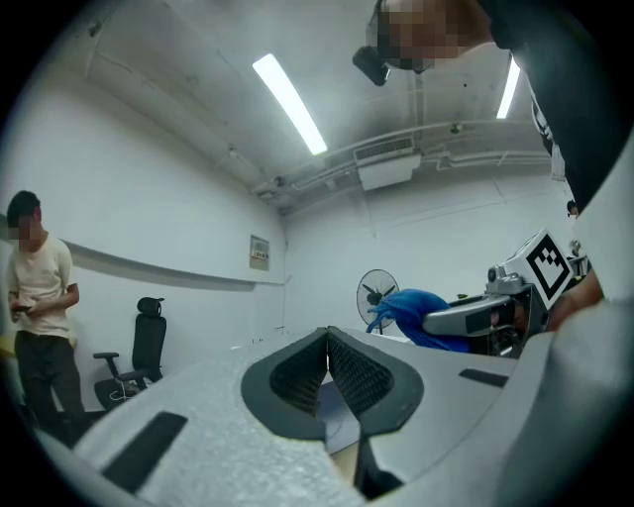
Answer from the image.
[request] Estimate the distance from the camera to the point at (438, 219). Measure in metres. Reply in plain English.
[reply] The point at (438, 219) appears at a camera distance of 2.1m.
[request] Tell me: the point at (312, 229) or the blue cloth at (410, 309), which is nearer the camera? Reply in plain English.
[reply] Out of the point at (312, 229) and the blue cloth at (410, 309), closest to the camera is the blue cloth at (410, 309).
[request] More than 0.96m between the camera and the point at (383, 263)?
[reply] Yes
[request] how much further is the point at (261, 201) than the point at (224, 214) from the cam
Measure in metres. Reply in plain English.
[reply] Along the viewing axis, the point at (261, 201) lies beyond the point at (224, 214) by 0.8m.
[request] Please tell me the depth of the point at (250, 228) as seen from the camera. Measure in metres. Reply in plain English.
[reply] Judging by eye, the point at (250, 228) is 2.3m from the camera.
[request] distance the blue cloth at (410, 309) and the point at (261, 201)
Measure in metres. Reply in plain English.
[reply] From the blue cloth at (410, 309) to the point at (261, 201) it is 3.0m.
